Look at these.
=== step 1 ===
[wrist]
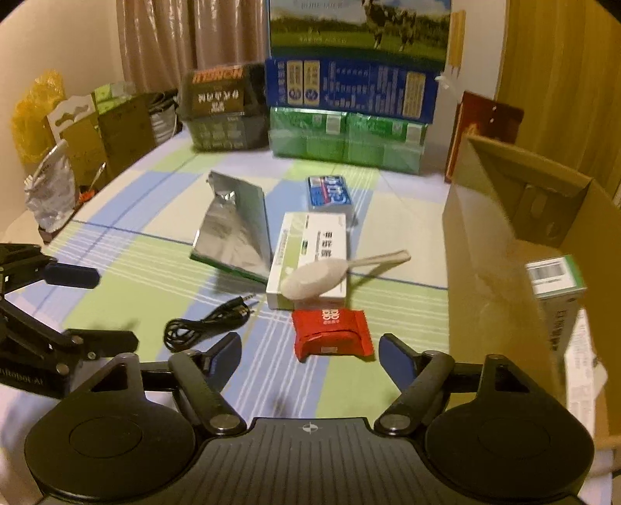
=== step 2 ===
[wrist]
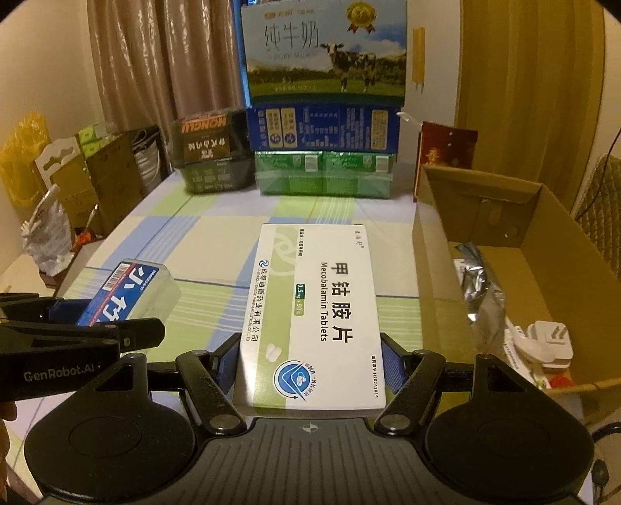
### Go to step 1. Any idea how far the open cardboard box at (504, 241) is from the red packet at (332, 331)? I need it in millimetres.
Best guess: 143mm.

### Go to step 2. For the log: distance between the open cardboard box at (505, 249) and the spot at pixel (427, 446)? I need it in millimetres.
Approximately 485mm.

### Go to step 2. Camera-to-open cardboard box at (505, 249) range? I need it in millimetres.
About 414mm from the camera.

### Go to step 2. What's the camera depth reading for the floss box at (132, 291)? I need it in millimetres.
Depth: 168mm.

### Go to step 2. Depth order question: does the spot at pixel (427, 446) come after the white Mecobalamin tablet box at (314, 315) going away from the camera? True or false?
False.

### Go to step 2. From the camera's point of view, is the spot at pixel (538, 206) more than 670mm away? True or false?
False.

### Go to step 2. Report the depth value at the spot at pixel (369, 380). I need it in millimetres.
It's 116mm away.

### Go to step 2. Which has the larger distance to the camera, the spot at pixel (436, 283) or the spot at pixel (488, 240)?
It would be the spot at pixel (488, 240).

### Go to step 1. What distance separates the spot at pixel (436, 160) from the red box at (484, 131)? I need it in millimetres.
approx 166mm

